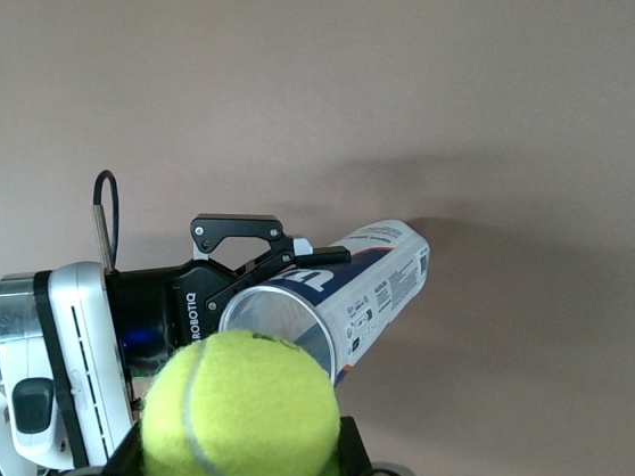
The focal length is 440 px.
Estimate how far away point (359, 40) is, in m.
0.362
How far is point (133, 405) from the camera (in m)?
0.264
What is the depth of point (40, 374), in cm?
23.7
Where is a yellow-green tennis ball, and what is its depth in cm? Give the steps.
Position in the image: (238, 433)
Endpoints: (141, 438), (338, 438)
Apparent size = 338 − 141 = 197 px
Real size ≈ 5.7 cm
Distance = focal length × real size / apparent size = 440 × 5.7 / 197 = 12.7 cm
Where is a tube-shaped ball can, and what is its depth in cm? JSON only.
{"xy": [363, 290], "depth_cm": 26.2}
